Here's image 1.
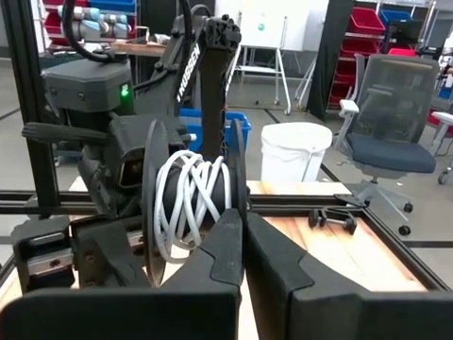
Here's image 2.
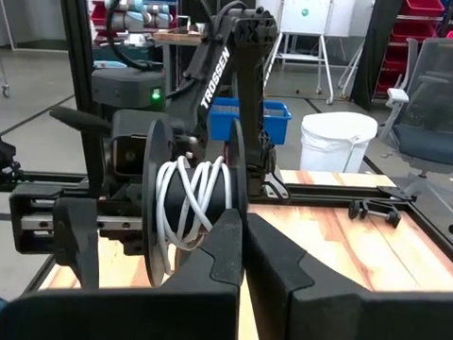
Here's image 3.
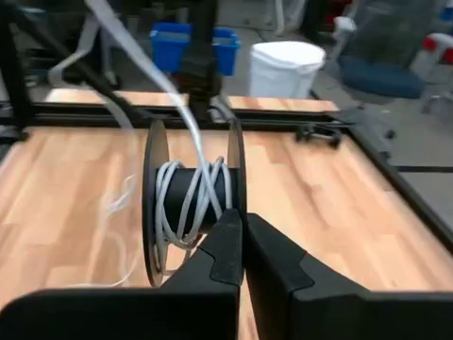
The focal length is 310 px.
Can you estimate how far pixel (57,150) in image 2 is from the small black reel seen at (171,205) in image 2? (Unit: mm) 2862
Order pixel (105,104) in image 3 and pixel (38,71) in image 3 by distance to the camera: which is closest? pixel (105,104) in image 3
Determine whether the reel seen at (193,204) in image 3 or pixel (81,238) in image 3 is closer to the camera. reel seen at (193,204) in image 3
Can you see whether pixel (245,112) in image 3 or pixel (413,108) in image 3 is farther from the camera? pixel (413,108) in image 3
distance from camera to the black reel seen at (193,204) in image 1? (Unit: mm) 122
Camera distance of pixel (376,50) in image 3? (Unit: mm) 2149
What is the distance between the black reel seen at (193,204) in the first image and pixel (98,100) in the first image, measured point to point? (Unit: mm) 158
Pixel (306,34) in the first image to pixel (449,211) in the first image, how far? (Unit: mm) 3233
